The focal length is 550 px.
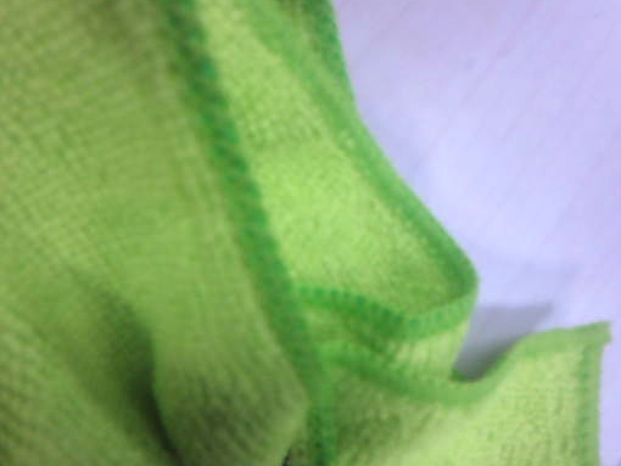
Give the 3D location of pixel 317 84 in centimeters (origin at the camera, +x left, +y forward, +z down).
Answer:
(-0.1, 8.6, -2.3)

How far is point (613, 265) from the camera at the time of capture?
12.7cm

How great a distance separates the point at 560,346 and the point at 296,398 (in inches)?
2.72

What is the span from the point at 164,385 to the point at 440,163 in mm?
67

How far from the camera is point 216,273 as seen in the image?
0.250ft

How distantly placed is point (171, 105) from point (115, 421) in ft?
0.140

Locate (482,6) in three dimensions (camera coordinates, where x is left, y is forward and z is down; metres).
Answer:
(-0.034, 0.109, -0.044)

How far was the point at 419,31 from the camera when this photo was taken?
0.347 feet

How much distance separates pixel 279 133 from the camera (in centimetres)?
8.5

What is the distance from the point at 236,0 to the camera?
3.01 inches

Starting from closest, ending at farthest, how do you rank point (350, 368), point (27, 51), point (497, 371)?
point (27, 51) → point (350, 368) → point (497, 371)

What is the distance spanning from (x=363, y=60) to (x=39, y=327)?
0.232 feet

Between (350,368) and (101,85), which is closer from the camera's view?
(101,85)

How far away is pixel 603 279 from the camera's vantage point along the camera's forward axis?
0.415 ft

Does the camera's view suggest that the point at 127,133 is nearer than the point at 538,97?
Yes

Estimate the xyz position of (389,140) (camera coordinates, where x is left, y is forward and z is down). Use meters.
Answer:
(-0.015, 0.106, -0.018)

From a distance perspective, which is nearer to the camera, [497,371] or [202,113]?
[202,113]

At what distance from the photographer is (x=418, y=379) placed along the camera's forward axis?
0.096 meters

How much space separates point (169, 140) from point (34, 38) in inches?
0.78

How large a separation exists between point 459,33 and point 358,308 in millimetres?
58

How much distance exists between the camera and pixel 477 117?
11.2 cm

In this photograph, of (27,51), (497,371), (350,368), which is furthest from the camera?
(497,371)

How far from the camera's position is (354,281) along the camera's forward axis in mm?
95
